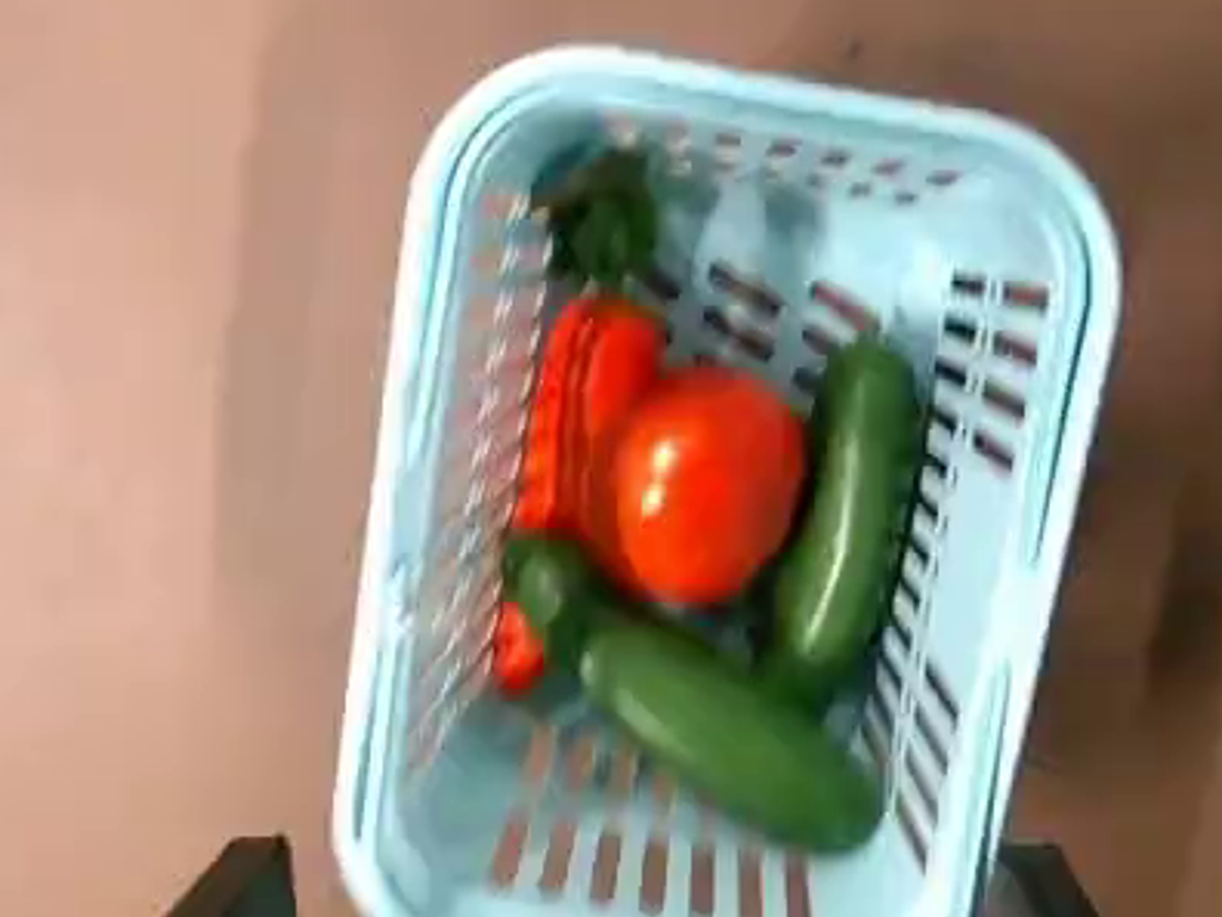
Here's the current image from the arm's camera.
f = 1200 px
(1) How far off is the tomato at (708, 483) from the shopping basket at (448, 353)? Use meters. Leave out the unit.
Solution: 0.115
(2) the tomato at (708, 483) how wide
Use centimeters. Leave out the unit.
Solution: 7.2
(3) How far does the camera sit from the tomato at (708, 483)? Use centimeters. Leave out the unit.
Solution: 42.3
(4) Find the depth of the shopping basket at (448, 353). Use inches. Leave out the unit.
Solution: 13.6
